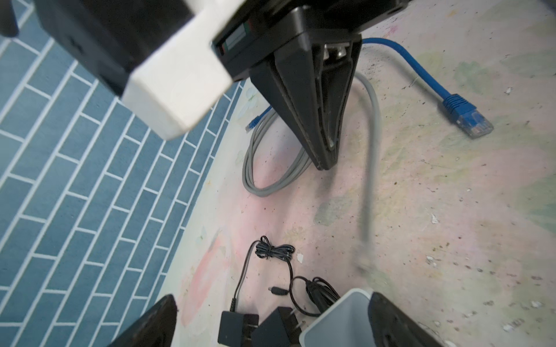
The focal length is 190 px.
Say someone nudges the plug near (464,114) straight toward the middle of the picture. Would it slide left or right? Left.
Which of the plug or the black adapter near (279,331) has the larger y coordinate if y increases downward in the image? The black adapter.
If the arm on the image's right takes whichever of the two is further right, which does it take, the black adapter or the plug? The plug.
